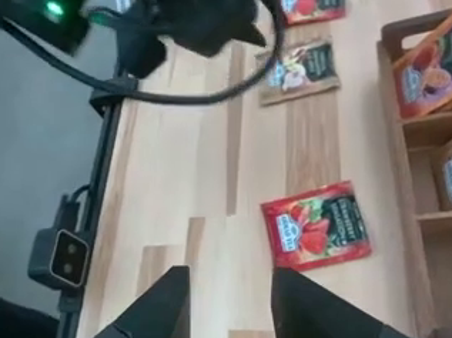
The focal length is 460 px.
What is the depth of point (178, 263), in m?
0.41
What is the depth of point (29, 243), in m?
1.67
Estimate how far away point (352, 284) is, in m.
0.34
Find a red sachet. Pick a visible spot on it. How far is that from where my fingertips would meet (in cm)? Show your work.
Where the fingertips would meet: pixel (231, 281), depth ~ 10.9 cm
Red sachet: pixel (314, 220), depth ~ 37.2 cm
Ahead = object depth - fingertip depth = 37.2 - 10.9 = 26.3 cm
Right of the fingertips ~ 9.2 cm
Down from the fingertips ~ -0.4 cm
Total distance = sqrt(ahead**2 + right**2 + down**2) = sqrt(26.3**2 + 9.2**2 + (-0.4)**2) = 27.9 cm
